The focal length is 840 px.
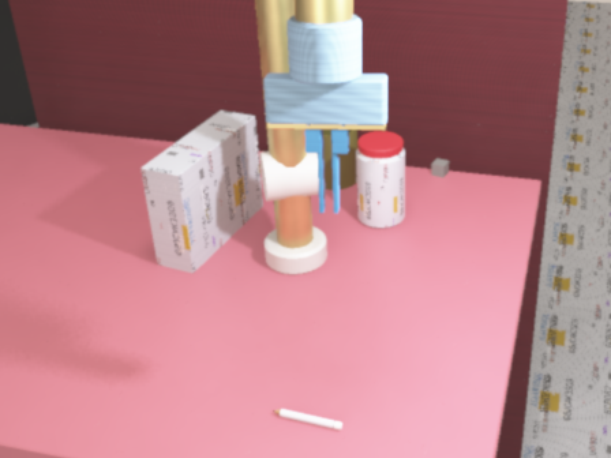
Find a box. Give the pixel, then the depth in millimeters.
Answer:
(203,190), 1223 millimeters

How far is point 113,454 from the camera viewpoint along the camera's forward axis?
0.956 m

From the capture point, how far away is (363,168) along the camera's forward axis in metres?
1.269

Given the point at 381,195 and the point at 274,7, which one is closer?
the point at 274,7

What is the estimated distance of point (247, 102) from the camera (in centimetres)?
171.9

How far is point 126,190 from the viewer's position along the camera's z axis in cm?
147.1

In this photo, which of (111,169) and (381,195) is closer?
(381,195)

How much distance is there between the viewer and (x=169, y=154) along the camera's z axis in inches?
47.73

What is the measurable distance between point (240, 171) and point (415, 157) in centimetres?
47.9

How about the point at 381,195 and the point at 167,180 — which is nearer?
the point at 167,180

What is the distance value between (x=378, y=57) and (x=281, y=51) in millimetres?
542

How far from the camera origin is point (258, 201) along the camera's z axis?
1.379 metres

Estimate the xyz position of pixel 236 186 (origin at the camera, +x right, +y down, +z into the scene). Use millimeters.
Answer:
(-105, -66, 1305)

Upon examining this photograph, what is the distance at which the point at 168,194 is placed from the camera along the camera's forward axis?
1184 mm

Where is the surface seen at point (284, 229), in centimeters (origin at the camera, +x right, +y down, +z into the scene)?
(-3.0, 0.1, 120.8)

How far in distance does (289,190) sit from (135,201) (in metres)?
0.380

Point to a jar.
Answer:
(381, 179)

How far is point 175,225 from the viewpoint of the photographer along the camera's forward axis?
1210 mm

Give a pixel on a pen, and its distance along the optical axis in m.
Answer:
[310,419], 0.968 m

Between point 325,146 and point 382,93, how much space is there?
23.76 inches
